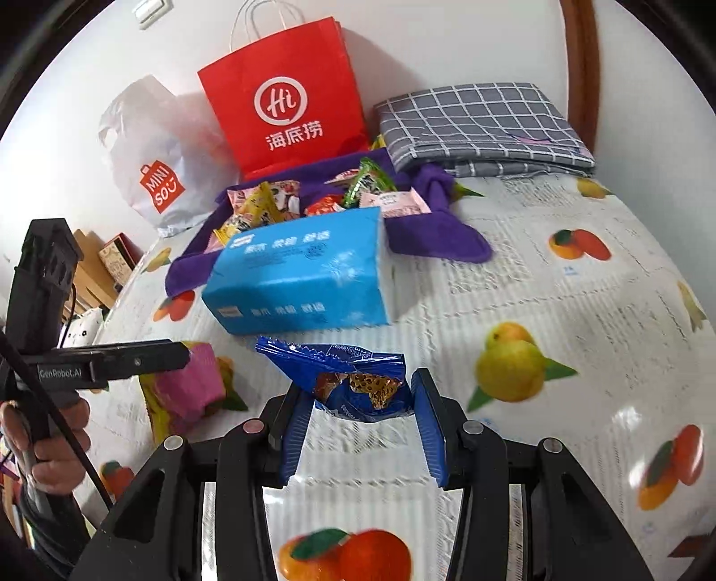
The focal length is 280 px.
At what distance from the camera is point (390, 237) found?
0.837 ft

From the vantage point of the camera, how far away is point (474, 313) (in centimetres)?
20.4

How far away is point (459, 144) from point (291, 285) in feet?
0.968

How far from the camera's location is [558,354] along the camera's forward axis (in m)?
0.162

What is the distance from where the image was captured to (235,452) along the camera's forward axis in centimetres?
6.2

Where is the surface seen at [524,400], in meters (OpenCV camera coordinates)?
(0.104, 0.062, 0.150)

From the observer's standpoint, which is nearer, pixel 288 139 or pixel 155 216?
pixel 288 139

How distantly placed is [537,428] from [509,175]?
0.335m

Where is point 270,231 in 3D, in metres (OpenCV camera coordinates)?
(-0.084, -0.066, 0.232)

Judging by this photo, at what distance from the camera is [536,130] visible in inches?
12.84

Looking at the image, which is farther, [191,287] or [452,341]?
[191,287]

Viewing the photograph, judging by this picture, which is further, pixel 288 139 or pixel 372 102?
pixel 372 102

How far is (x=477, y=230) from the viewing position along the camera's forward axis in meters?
0.262

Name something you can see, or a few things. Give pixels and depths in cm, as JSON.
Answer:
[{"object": "folded grey checked cloth", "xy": [483, 125], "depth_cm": 34.3}, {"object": "white Miniso bag", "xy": [152, 170], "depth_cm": 34.2}, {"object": "bed cover", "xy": [560, 313], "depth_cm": 18.2}, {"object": "red paper bag", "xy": [287, 107], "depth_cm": 32.9}, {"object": "blue packet", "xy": [354, 380], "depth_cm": 9.9}]

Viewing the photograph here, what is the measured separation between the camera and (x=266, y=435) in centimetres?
7.3

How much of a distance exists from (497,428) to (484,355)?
0.175 ft

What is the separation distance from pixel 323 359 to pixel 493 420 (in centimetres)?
12.1

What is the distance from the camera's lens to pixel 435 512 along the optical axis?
121mm
